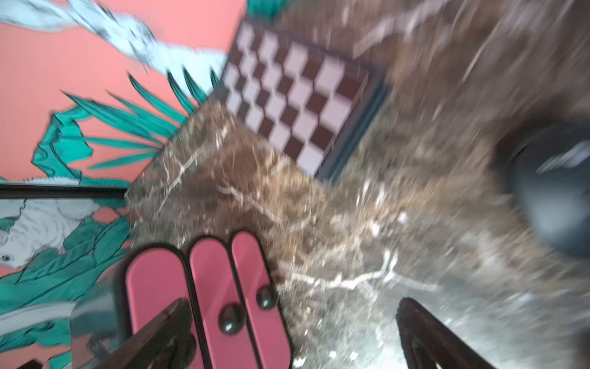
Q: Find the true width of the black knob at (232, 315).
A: 2.9 cm.
